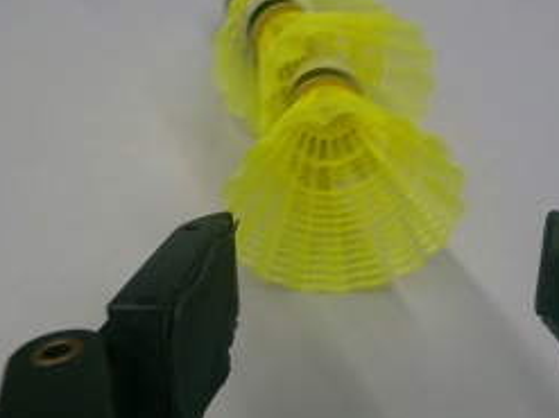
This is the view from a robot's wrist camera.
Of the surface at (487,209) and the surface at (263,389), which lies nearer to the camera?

the surface at (263,389)

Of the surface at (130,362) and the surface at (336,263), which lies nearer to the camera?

the surface at (130,362)

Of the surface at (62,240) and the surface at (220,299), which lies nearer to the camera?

the surface at (220,299)

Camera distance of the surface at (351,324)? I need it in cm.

15cm

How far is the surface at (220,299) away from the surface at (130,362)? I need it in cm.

2cm

